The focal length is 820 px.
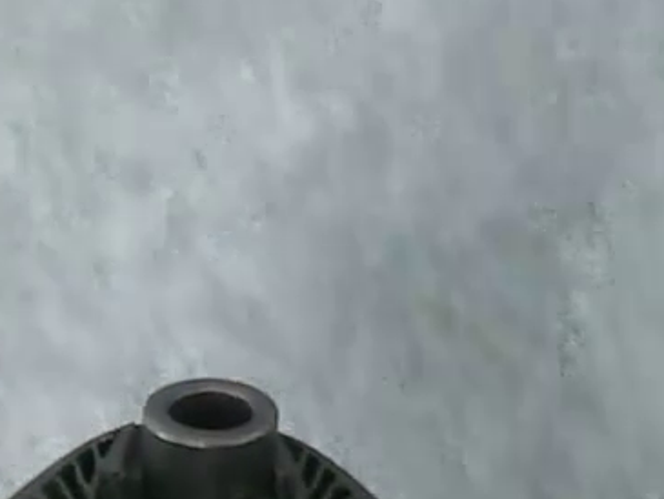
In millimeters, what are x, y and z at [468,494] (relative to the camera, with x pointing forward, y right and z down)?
(210, 35, 63)

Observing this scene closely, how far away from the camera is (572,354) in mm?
220

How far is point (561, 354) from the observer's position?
8.68 inches

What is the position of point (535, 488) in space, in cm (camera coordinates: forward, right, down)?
(20.9, 5.1, 6.0)

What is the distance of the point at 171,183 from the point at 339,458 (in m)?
0.10

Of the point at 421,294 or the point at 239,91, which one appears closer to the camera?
the point at 421,294

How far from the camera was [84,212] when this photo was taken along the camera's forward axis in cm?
25.9

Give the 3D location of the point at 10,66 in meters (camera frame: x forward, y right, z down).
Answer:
(0.284, -0.112, -0.064)

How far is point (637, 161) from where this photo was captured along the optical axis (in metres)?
0.24

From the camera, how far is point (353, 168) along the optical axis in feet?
0.82

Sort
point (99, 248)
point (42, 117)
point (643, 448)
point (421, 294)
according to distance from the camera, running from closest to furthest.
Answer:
point (643, 448), point (421, 294), point (99, 248), point (42, 117)

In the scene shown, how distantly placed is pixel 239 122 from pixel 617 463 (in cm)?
14.6

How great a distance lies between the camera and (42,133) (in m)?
0.27

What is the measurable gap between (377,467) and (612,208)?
9.5 cm

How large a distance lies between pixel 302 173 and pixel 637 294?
0.10 metres

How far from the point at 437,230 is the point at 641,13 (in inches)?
3.37

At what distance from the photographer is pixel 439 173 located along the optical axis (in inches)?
9.61

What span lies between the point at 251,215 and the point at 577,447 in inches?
4.40

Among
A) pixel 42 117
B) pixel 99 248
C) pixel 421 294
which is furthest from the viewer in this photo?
pixel 42 117

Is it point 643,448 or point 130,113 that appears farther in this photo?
point 130,113

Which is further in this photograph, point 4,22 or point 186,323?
point 4,22

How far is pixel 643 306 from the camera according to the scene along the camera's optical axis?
222mm

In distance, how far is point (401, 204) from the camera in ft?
0.80
